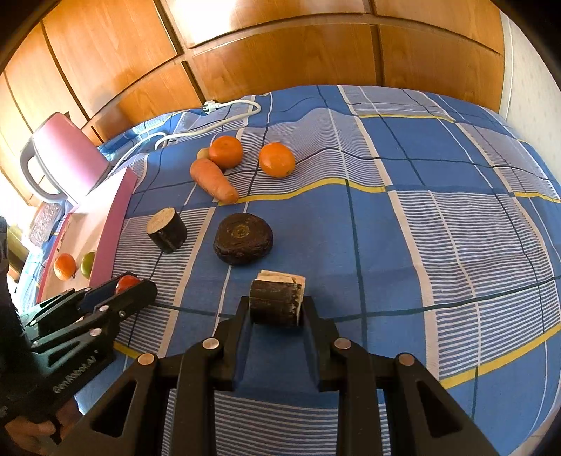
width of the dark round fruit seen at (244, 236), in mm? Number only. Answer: 42
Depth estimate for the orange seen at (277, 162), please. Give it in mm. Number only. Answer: 188
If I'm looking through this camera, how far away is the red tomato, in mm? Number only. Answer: 135
